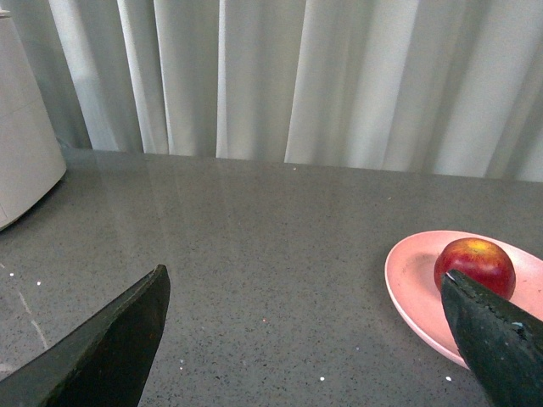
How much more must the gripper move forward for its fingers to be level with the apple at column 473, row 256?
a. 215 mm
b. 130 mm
a.
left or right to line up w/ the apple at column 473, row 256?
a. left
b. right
b.
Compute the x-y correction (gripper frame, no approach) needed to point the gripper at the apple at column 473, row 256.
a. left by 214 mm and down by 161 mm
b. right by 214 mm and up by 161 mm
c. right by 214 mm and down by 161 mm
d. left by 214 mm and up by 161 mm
c.
